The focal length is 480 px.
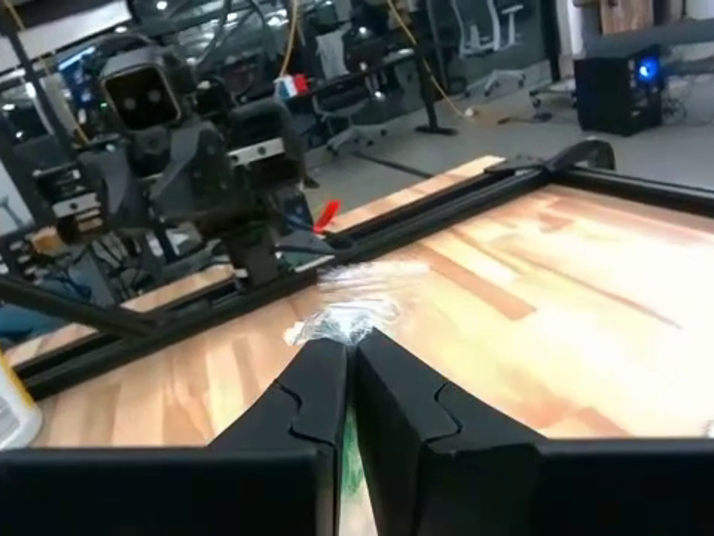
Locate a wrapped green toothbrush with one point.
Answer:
(348,319)

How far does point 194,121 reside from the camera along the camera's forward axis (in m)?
0.32

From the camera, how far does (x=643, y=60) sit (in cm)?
279.6

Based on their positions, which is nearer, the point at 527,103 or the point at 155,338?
the point at 155,338

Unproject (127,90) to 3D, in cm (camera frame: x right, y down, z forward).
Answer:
(-15.5, -12.0, 31.0)

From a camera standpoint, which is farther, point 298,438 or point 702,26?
point 702,26

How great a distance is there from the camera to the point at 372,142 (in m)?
4.64

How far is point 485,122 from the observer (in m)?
4.11

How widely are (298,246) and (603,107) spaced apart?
3.06 m

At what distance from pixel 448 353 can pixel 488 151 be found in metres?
3.27

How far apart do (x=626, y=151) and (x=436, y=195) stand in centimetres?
258.1

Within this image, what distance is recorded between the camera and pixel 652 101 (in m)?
2.90

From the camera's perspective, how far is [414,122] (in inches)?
182.64

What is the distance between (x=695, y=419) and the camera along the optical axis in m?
0.27

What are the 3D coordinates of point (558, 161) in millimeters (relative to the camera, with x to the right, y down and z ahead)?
(232, -124, 584)

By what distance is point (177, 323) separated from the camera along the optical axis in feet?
1.62

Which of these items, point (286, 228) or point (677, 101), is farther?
point (677, 101)
